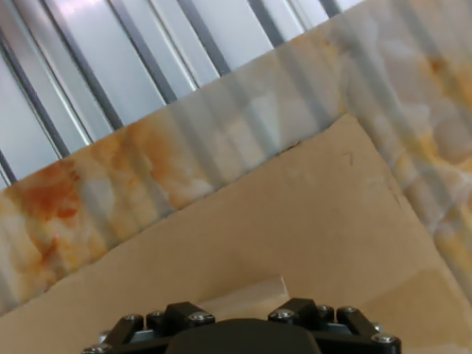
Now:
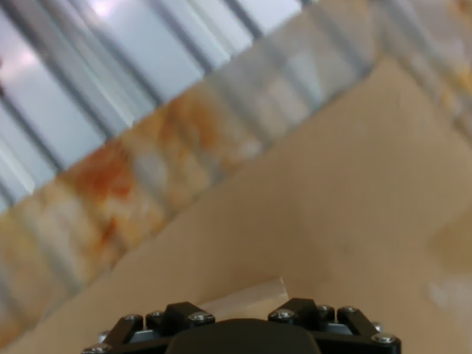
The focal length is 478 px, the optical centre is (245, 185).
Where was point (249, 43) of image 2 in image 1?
[217, 77]
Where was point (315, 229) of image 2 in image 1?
[253, 277]
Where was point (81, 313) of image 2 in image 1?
[13, 326]
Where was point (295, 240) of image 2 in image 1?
[231, 284]
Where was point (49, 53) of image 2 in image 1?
[13, 63]
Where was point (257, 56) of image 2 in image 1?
[221, 92]
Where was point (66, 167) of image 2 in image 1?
[16, 180]
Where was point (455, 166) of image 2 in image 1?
[401, 234]
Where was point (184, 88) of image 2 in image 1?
[143, 116]
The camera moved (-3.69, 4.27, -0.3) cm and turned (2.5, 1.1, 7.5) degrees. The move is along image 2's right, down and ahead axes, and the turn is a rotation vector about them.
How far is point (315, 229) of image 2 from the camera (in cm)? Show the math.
Same point in image 1: (253, 277)
Lens distortion: small
Without the rotation = (253, 277) rotated by (-2.5, -1.1, -7.5) degrees = (257, 297)
Shift in y = 297 − 229 = 68 px
Pixels from centre = 297 − 185 = 112 px
Depth = (focal length × move down − pixels from centre × move ahead) / shift = (478 × 4.27 − 112 × (-0.3)) / 68 = (2041.06 − (-33.6)) / 68 = 2074.66 / 68 = 30.5 cm
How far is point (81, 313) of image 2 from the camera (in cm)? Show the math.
Same point in image 1: (13, 326)
Lens distortion: small
Without the rotation = (13, 326) rotated by (-2.5, -1.1, -7.5) degrees = (20, 381)
Shift in y = 381 − 313 = 68 px
Pixels from centre = 381 − 185 = 196 px
Depth = (focal length × move down − pixels from centre × move ahead) / shift = (478 × 4.27 − 196 × (-0.3)) / 68 = (2041.06 − (-58.8)) / 68 = 2099.86 / 68 = 30.9 cm
